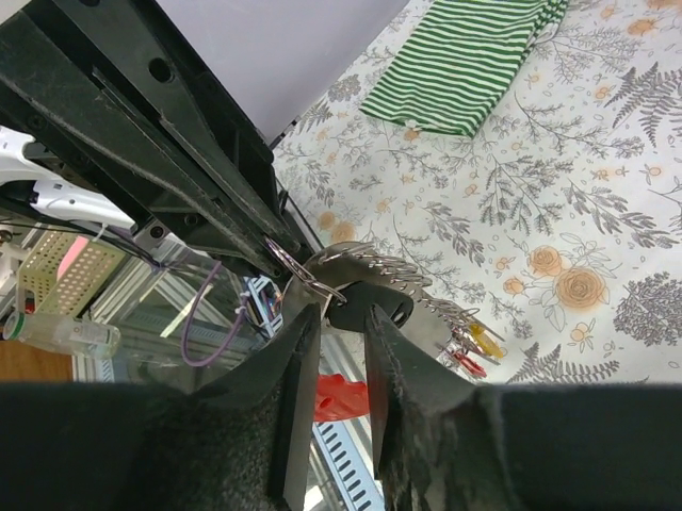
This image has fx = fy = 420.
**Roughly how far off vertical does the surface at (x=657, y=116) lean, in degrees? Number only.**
90

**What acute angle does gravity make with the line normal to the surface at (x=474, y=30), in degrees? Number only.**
2

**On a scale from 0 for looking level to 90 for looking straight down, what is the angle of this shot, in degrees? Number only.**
49

